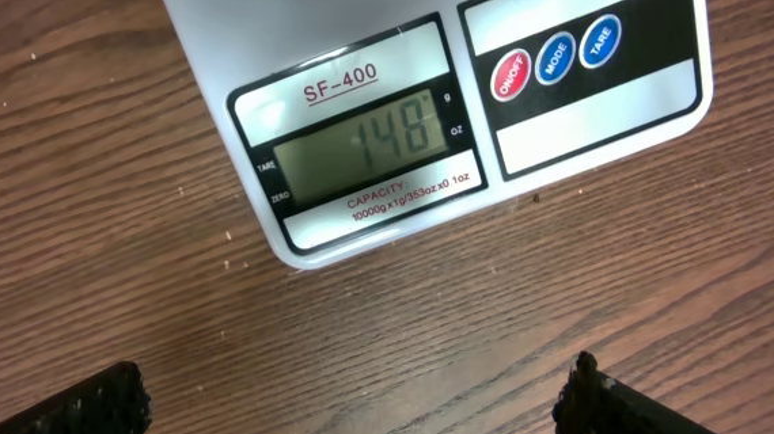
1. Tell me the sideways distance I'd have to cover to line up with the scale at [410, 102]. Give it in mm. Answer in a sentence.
Taken left-right from the claw, the scale at [410, 102] is located 15 mm to the right.
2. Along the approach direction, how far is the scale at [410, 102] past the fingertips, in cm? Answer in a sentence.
In the gripper's forward direction, the gap from the tips to the scale at [410, 102] measures 6.9 cm.
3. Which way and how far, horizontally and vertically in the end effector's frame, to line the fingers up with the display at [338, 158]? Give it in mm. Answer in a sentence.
It's 7 mm to the left and 33 mm up in the gripper's frame.
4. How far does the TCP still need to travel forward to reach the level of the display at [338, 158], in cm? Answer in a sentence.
The display at [338, 158] lies ahead of the gripper tips, along the gripper axis, by 6.4 cm.
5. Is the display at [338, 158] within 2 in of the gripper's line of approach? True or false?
true
